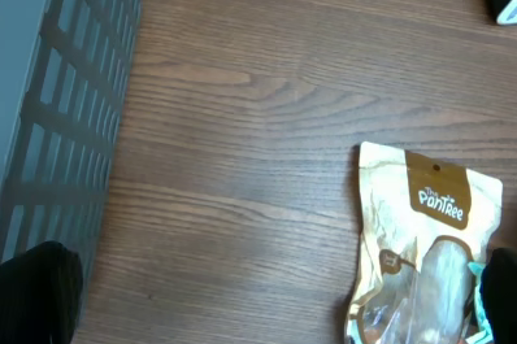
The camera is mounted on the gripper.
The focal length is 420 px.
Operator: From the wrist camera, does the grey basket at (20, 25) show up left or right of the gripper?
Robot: Left.
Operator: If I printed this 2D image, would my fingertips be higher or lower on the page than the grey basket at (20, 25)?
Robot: The fingertips are lower in the 2D image.
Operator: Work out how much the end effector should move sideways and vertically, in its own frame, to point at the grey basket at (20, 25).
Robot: Move the gripper 96 millimeters to the left and 34 millimeters up.
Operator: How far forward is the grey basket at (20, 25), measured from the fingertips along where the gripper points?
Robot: 86 millimeters more.
